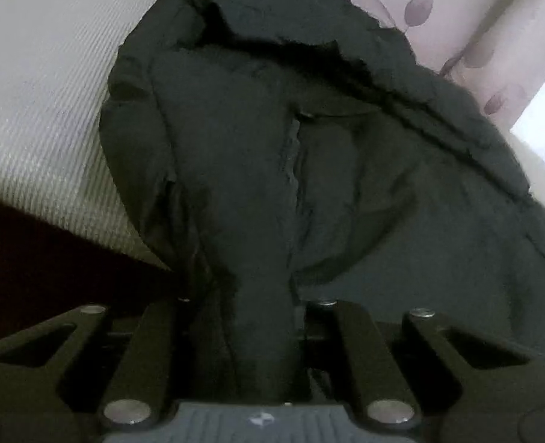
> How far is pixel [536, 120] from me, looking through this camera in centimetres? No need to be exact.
approx. 98 cm
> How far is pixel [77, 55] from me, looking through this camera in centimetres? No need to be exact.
approx. 29 cm
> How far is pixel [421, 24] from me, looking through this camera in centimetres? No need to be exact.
approx. 79 cm
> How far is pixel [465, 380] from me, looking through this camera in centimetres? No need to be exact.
approx. 7 cm
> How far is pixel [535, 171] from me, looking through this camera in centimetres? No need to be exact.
approx. 88 cm
